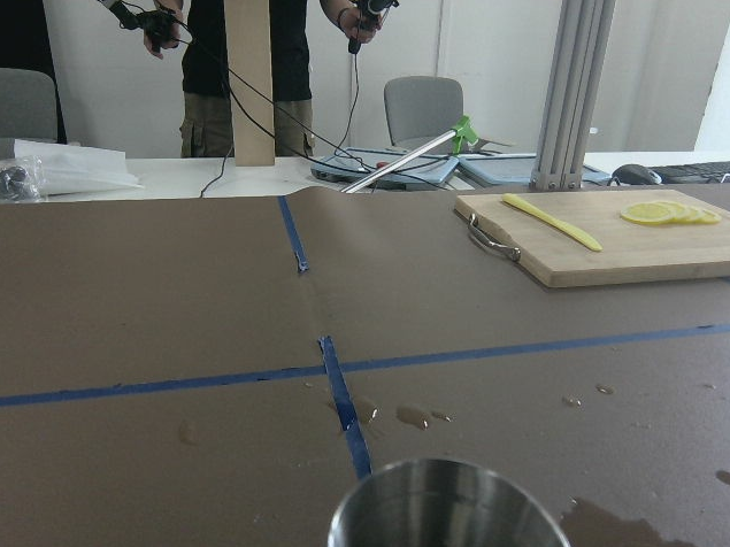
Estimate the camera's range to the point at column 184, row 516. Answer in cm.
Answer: 24.8 cm.
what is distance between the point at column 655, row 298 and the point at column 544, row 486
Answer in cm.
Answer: 27.5 cm.
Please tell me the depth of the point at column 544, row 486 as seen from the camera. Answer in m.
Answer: 0.272 m.
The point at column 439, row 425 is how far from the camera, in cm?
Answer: 31.1 cm.
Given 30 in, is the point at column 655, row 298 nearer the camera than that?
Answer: Yes.
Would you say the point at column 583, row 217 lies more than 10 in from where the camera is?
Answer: Yes.
